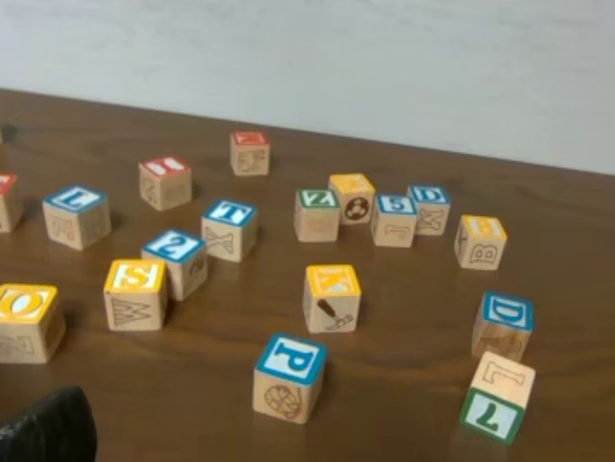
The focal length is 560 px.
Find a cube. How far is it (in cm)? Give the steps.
Position in the image: (294, 357)
Edges: (277, 418), (298, 337)
Apparent span = √((298 - 277)² + (418 - 337)²) = 84 px
Actual span ≈ 4.2 cm
Distance from the camera = focal length · actual span / apparent span = 560 · 4.2 / 84 = 28.0 cm
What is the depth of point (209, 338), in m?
0.331
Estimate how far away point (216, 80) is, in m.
0.584
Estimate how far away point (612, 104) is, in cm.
59.2
